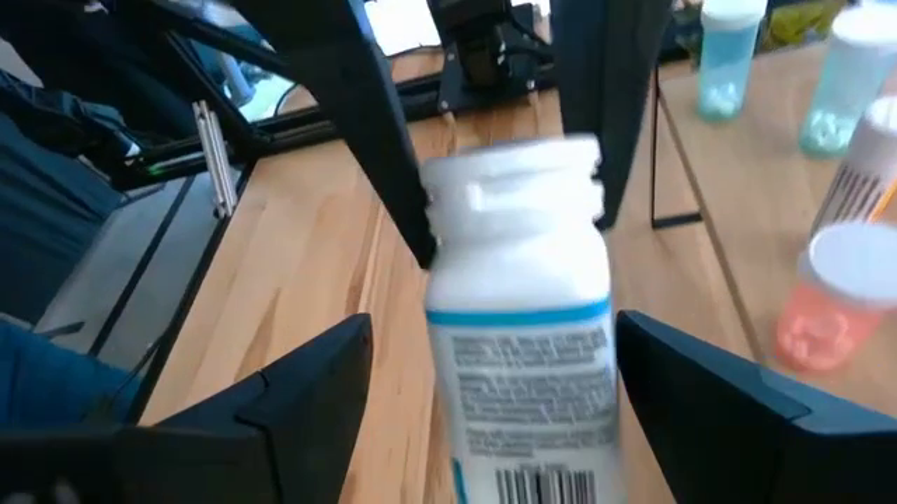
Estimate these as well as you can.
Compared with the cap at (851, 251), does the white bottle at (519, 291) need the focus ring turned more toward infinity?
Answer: no
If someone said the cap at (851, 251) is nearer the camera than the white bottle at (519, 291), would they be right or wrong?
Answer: wrong
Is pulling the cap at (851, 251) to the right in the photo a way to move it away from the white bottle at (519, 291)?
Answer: yes
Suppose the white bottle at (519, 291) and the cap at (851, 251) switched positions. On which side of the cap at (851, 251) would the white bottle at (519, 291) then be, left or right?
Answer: right
